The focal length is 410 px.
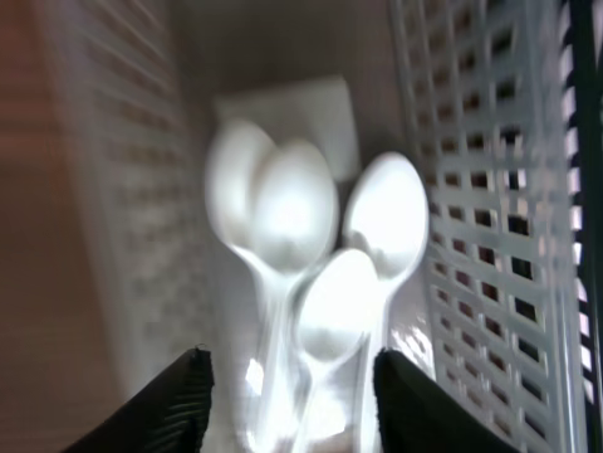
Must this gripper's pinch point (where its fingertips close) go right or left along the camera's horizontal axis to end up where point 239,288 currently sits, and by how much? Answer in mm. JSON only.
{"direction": "left", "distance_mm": 27}

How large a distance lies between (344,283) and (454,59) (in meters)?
0.102

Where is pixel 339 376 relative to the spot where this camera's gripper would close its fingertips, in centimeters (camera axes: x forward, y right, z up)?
(11.6, 2.4, -4.4)

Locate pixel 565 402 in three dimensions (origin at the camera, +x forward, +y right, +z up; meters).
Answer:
(0.123, 0.079, -0.052)

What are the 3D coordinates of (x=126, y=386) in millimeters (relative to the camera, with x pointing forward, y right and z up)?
(204, -90, -82)

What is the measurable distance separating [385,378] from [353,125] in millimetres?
135

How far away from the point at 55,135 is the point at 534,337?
21.2 cm

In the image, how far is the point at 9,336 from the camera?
0.196 metres

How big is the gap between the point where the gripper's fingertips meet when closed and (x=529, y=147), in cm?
9.2

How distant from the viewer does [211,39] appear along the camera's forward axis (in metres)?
0.186

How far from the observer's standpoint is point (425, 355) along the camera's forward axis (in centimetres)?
21.3

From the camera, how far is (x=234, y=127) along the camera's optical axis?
7.55 inches

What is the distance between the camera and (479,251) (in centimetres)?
15.5

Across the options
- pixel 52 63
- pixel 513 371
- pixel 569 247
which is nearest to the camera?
pixel 569 247

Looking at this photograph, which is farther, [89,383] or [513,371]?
[89,383]

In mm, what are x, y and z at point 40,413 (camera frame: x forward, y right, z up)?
(202, -133, -95)

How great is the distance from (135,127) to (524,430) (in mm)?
201

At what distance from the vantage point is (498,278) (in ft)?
0.476

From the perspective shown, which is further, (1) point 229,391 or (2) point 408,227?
(1) point 229,391

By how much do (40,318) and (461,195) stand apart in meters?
0.203

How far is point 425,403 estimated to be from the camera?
67mm

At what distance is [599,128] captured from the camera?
4.59 inches

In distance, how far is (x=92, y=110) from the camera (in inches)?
7.35

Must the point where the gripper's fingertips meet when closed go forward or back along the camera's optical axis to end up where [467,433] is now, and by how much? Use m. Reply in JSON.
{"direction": "back", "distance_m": 0.037}

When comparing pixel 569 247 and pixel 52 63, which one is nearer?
pixel 569 247

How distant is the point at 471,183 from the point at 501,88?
0.037 metres

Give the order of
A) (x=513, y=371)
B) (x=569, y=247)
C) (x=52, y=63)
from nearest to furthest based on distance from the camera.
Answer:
(x=569, y=247), (x=513, y=371), (x=52, y=63)
